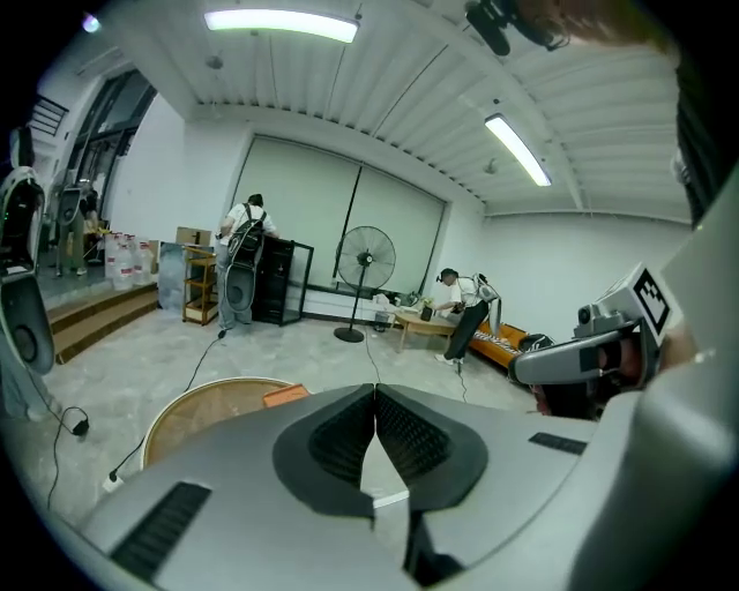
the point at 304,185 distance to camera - 8 ft
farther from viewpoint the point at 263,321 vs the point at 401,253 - The point at 401,253
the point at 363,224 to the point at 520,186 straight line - 9 ft
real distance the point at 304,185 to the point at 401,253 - 7 ft
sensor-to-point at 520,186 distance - 7 ft
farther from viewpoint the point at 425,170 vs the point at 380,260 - The point at 425,170
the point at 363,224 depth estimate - 9 ft
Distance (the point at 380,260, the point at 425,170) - 7 ft
